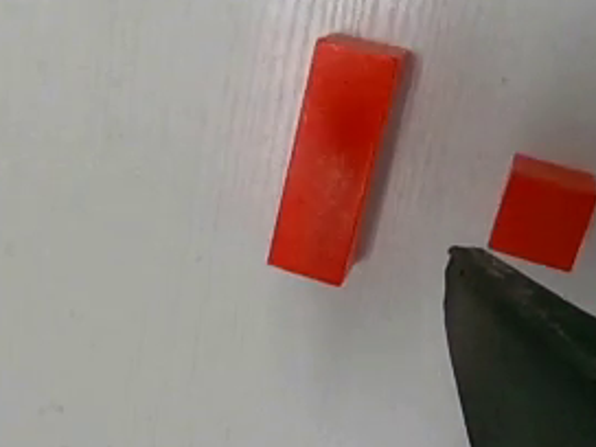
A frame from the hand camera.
Q: Given a maximum jaw aperture of 4.3 cm, is the long red bar narrow enough to be grasped between the jaws? Answer in JSON.
A: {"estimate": true}
Q: From the camera's view, to reach the small red cube at (544,211), which way must the long red bar travel horizontally? Answer in JSON.
A: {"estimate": "right"}
Q: Is a gripper opening of 5 cm too small to fit around the small red cube at (544,211)? Answer in JSON.
A: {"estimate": false}
